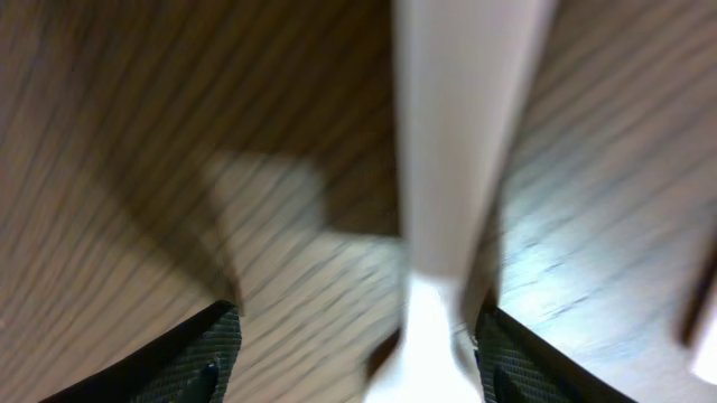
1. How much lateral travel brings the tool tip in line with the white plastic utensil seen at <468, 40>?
right by 2.0 cm
